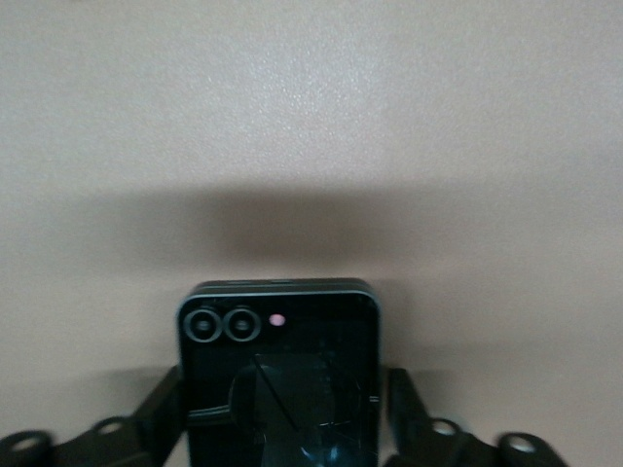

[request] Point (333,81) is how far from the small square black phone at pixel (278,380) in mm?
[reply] 105
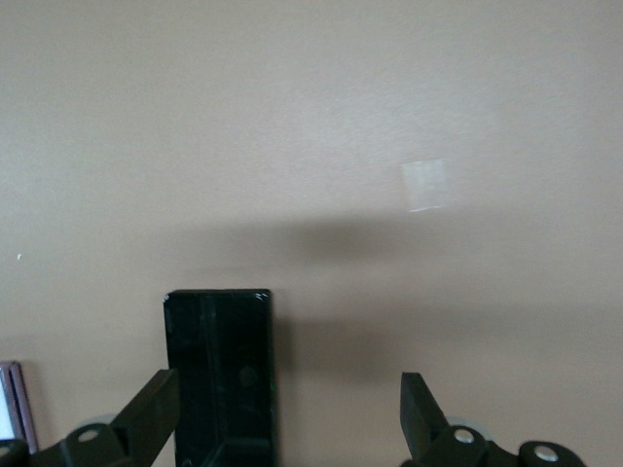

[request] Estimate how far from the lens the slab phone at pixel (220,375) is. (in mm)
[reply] 247
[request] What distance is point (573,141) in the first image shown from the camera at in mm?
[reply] 132
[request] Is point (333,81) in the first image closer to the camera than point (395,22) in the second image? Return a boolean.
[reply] True
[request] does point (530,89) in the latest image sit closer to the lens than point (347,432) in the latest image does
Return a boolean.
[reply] True
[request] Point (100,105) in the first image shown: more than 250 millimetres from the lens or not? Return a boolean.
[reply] False
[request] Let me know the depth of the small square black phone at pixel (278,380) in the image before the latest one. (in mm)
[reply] 133
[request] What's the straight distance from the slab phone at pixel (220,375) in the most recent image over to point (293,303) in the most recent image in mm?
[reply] 67
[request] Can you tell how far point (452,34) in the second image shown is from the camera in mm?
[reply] 216
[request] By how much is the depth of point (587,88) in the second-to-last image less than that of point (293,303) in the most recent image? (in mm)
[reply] 120
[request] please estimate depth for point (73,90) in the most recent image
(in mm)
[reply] 240
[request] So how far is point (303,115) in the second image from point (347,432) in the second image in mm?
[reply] 213
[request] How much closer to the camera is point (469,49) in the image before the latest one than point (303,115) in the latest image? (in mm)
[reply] 105
